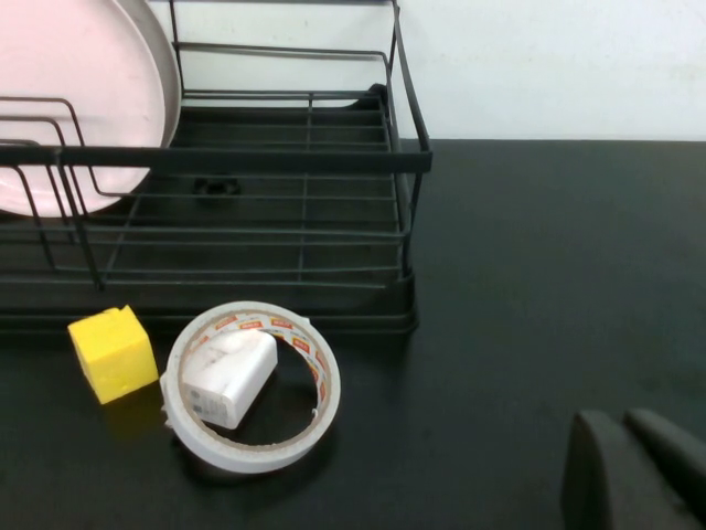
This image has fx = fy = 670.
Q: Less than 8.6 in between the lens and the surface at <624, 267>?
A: No
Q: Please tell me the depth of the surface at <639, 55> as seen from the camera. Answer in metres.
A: Roughly 0.653 m
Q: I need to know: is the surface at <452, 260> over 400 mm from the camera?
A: Yes
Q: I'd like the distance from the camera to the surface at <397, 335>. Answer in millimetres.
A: Roughly 449 mm
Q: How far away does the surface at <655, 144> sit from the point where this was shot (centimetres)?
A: Roughly 67.1 cm
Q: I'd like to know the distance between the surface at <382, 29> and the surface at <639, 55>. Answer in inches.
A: Roughly 9.9 in
